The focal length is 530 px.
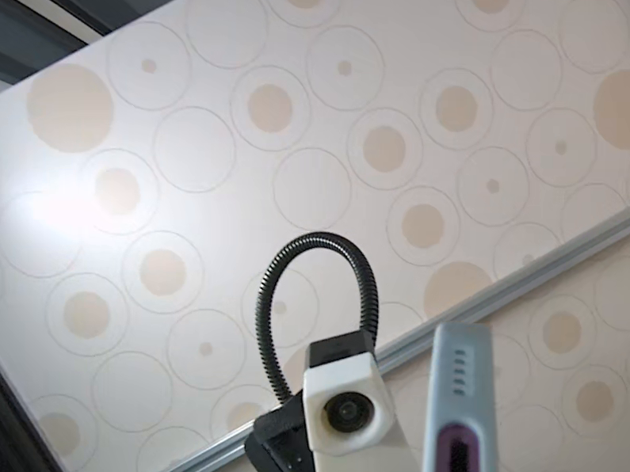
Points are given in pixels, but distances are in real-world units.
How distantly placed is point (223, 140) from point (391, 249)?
26.2 cm

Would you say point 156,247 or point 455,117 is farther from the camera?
point 156,247

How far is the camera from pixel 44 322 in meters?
0.825

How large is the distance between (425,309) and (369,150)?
0.222m

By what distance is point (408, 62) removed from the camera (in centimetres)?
75.1

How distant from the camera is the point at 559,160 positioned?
2.341 feet

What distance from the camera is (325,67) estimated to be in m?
0.769

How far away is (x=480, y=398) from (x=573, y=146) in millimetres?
736

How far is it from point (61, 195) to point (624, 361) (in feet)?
2.644

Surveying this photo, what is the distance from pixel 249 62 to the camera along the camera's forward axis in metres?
0.785

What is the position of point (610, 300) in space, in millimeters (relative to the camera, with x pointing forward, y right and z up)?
(695, 430, -86)

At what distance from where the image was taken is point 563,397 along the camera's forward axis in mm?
705

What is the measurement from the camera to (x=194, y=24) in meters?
0.797

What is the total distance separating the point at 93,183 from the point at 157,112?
120 mm

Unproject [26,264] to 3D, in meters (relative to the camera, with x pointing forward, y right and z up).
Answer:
(0.829, -0.357, -0.041)

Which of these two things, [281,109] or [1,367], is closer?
[281,109]

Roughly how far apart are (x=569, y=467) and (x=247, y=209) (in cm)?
58.0

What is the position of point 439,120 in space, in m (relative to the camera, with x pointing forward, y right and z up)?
(0.743, 0.178, 0.151)

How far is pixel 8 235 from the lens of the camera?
2.732ft

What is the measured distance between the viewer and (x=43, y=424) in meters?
0.824
